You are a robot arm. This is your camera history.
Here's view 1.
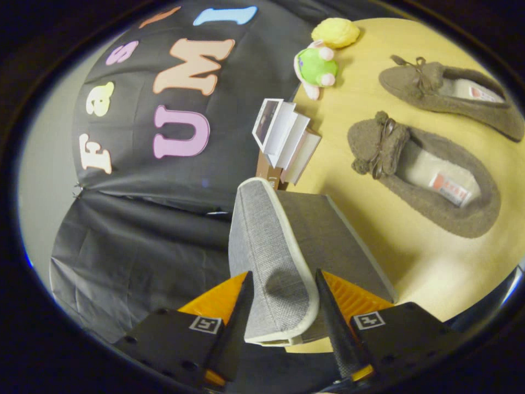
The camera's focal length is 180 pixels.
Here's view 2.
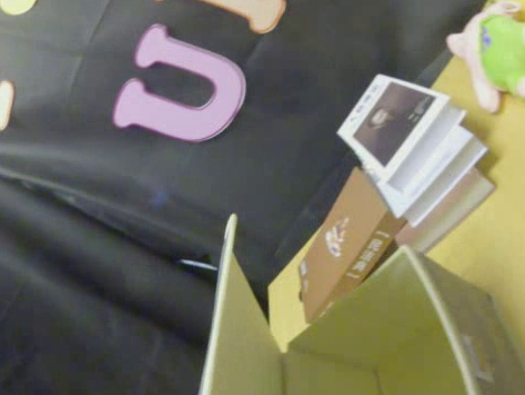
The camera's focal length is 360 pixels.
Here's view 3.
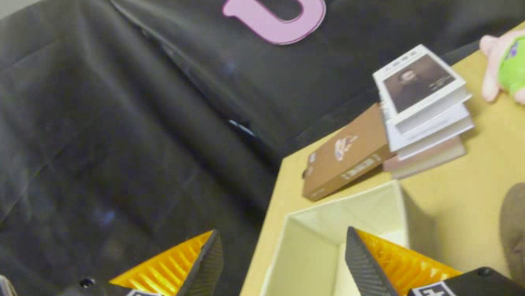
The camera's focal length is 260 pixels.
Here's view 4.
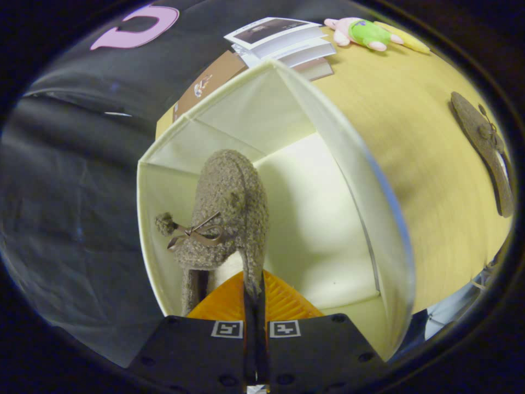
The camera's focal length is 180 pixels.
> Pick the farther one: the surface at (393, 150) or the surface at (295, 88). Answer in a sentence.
Between the surface at (393, 150) and the surface at (295, 88), the one lying at greater depth is the surface at (393, 150).
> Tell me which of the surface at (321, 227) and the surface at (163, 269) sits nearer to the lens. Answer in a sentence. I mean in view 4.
Of the surface at (321, 227) and the surface at (163, 269), the lower depth value goes to the surface at (163, 269).
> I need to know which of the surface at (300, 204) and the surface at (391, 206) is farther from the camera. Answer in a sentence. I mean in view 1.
Comparing how far the surface at (300, 204) and the surface at (391, 206) are from the camera, the farther is the surface at (300, 204).
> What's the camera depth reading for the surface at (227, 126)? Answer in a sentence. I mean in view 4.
The estimated depth of the surface at (227, 126) from the camera is 18.0 centimetres.
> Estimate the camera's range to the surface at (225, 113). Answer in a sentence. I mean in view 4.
The distance from the camera to the surface at (225, 113) is 15.9 centimetres.
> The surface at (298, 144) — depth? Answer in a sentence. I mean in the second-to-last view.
The camera depth at the surface at (298, 144) is 102.7 centimetres.
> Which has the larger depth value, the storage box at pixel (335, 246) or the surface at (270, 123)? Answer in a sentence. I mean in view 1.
In terms of distance to the camera, between the storage box at pixel (335, 246) and the surface at (270, 123) the larger belongs to the surface at (270, 123).
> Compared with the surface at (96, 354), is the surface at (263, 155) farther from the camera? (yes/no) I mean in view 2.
yes
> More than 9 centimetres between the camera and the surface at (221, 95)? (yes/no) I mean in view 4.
yes
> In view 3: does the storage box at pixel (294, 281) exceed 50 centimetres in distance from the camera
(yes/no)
no
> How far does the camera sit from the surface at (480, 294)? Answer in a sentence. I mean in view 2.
The distance between the lens and the surface at (480, 294) is 31.8 centimetres.
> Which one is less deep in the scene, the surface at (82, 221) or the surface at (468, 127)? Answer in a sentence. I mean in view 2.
Between the surface at (82, 221) and the surface at (468, 127), the lens is nearest to the surface at (468, 127).
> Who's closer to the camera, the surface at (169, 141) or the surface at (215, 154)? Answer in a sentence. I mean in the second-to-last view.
When the surface at (169, 141) and the surface at (215, 154) are compared by distance to the camera, the closer is the surface at (169, 141).
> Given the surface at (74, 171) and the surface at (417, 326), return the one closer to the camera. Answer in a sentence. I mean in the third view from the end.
Between the surface at (74, 171) and the surface at (417, 326), the one that comes first in depth is the surface at (417, 326).
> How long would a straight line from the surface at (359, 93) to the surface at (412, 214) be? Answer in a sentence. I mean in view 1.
The Euclidean distance from the surface at (359, 93) to the surface at (412, 214) measures 30.9 centimetres.
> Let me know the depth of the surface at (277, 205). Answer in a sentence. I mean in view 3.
The estimated depth of the surface at (277, 205) from the camera is 75.3 centimetres.
